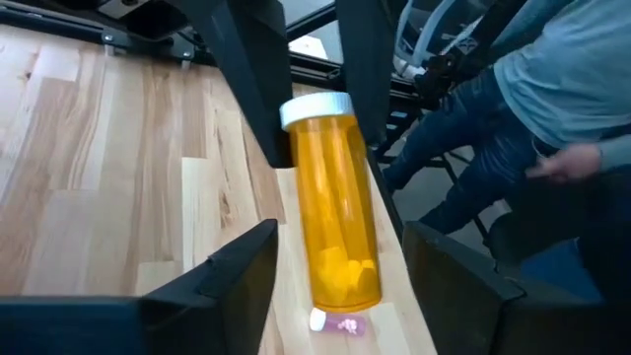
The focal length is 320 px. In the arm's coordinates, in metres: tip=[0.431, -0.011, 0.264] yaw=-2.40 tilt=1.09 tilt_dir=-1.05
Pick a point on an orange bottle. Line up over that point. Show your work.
Orange bottle: at (330, 222)
Going straight down, the gripper lands: below the image
Offset right in the image: about -0.011 m
Offset up in the image: about -0.005 m (measured parallel to the ground, though from here the point appears above the landing spot)
Image right, in the arm's axes = (cos(yaw), sin(yaw)) = (cos(-2.40), sin(-2.40)) = (-0.737, -0.675)
Image up, in the arm's axes = (-sin(yaw), cos(yaw)) = (0.675, -0.737)
Move = offset right * image right + offset up * image up = -0.011 * (-0.737, -0.675) + (-0.005) * (0.675, -0.737) = (0.005, 0.011) m
New position = tip + move = (0.431, -0.011) + (0.005, 0.011) = (0.436, 0.000) m
Length of the move = sqrt(0.005^2 + 0.011^2) = 0.012 m
Already lined up (within 0.02 m)? 0.012 < 0.02, so yes
